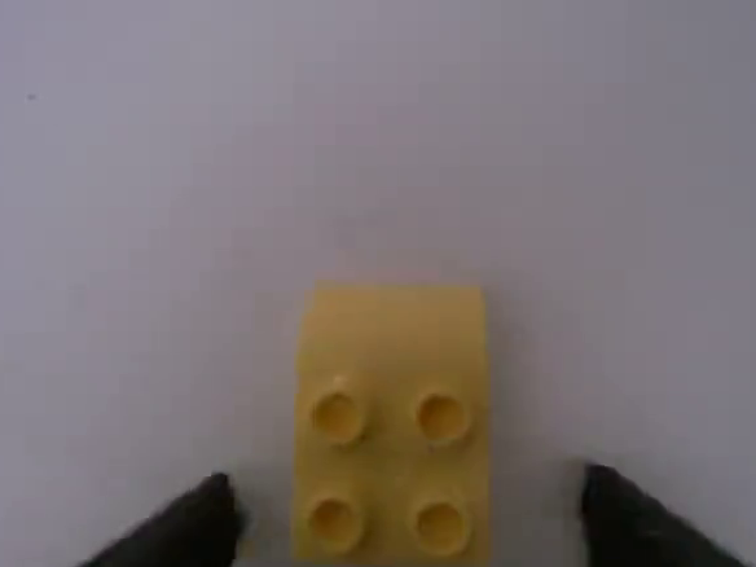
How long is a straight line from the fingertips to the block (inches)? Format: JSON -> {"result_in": 1.0}
